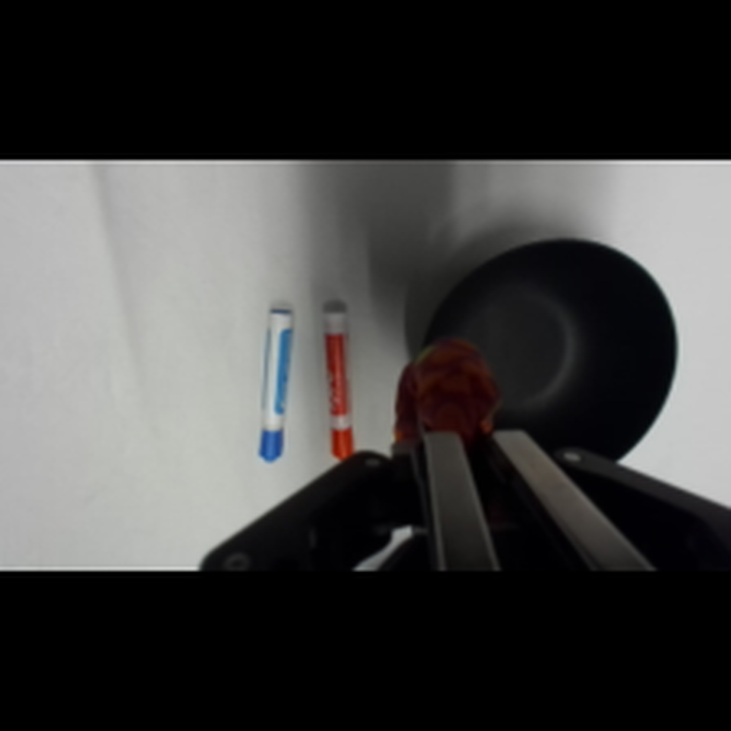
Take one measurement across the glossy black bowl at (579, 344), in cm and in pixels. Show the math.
Physical span ≈ 14.0 cm
Edges: (501, 412), (642, 271)
Apparent span = √((642 − 501)² + (412 − 271)²) = 199 px
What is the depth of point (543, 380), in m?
0.32
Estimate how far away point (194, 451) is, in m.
0.33
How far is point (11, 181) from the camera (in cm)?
27.0
